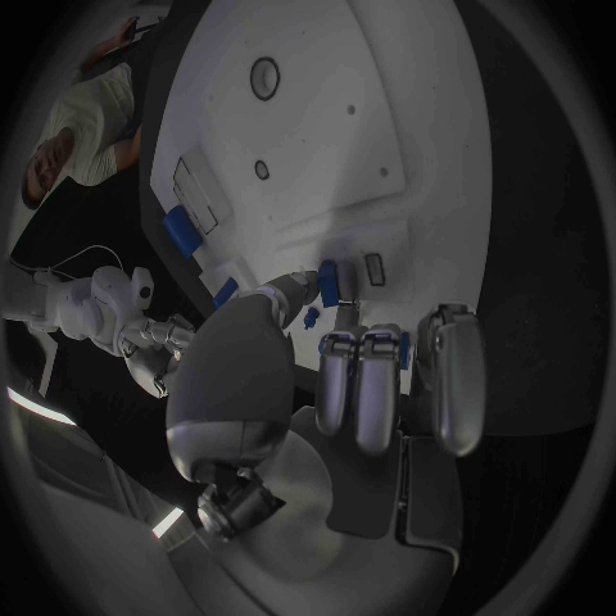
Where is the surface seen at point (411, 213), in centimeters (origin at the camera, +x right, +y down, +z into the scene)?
(6.2, -4.6, 9.0)

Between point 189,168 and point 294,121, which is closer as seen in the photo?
point 294,121

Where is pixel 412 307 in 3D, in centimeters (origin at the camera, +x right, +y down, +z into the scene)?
(8.6, 0.0, 13.1)

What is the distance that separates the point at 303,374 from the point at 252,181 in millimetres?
295

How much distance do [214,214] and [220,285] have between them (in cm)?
13.5

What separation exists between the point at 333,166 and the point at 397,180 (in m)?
0.037

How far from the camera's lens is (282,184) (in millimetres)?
109

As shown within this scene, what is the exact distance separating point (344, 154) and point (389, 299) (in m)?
0.090

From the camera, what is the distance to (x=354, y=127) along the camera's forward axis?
0.226 feet

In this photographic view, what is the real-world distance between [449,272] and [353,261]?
0.071m

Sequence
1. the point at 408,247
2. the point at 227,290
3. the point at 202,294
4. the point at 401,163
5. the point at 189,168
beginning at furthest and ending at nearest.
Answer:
the point at 202,294 > the point at 227,290 > the point at 189,168 > the point at 408,247 > the point at 401,163

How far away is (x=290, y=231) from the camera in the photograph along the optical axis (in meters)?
0.144

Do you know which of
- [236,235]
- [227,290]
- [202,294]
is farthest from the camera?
[202,294]

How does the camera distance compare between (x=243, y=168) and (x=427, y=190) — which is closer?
(x=427, y=190)

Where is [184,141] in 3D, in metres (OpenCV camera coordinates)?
(-0.135, -0.142, 0.122)

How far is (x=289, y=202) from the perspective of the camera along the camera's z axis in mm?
116

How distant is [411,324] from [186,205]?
27.5cm

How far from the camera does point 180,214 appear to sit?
18.4cm

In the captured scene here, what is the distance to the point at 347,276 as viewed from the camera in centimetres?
12.4

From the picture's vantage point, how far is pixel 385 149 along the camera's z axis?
6.9cm

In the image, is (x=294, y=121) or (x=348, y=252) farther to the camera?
(x=348, y=252)

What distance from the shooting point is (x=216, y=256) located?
0.230 meters

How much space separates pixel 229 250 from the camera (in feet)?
0.678
